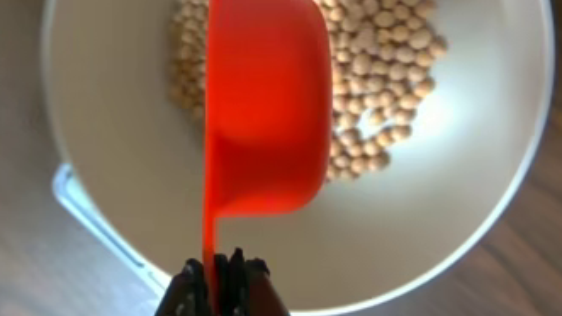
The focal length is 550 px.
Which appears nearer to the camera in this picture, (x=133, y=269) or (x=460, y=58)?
(x=460, y=58)

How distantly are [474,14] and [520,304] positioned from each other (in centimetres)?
14.5

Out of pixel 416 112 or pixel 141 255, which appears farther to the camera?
pixel 416 112

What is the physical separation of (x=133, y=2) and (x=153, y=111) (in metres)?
0.048

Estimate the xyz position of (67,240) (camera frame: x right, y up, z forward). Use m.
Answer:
(-0.134, -0.052, 0.335)

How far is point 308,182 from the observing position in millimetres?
104

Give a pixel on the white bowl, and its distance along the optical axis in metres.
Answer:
(123, 31), 0.220 metres

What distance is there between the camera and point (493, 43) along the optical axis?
0.183 m

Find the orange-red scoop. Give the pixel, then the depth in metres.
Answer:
(262, 101), 0.097 metres

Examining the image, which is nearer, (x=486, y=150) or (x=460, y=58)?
(x=486, y=150)

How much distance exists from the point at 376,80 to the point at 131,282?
0.194m

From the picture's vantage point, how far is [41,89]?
1.052 ft

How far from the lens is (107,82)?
8.58 inches

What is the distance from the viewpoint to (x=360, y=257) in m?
0.201

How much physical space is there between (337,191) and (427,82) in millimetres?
57

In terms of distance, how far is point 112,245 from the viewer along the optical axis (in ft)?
1.025

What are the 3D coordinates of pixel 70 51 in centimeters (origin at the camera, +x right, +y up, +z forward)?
(-8.1, 4.1, 20.1)

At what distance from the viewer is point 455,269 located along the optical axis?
0.275 metres

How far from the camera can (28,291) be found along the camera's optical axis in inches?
13.84
